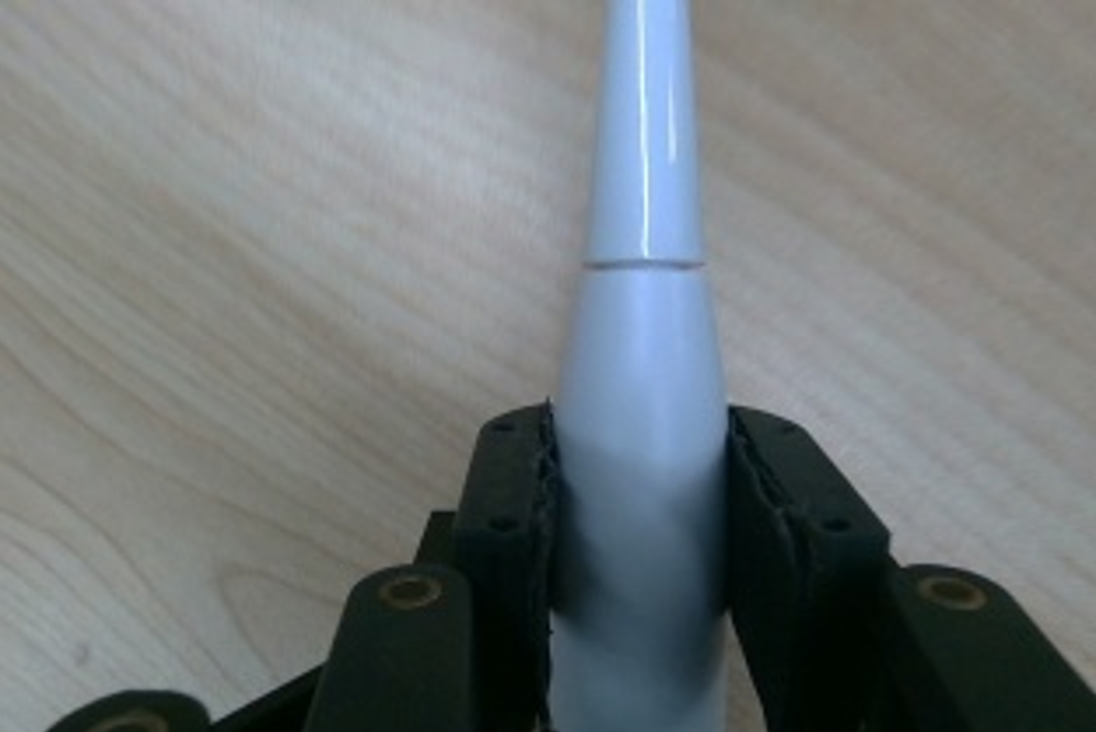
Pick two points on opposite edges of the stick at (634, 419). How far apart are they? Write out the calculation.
Actual size ≈ 2.1 cm
Endpoints: (555, 419), (726, 421)
Size in pixels = √((726 - 555)² + (421 - 419)²) = 171 px
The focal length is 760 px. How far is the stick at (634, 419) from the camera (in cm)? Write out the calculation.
Distance from the camera = focal length · actual size / size in pixels = 760 · 2.1 / 171 = 9.3 cm
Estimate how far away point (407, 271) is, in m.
0.126
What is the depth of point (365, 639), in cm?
6.5
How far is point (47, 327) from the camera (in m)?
0.126
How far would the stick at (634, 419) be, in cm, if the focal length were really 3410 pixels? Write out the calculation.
Distance from the camera = focal length · actual size / size in pixels = 3410 · 2.1 / 171 = 41.9 cm
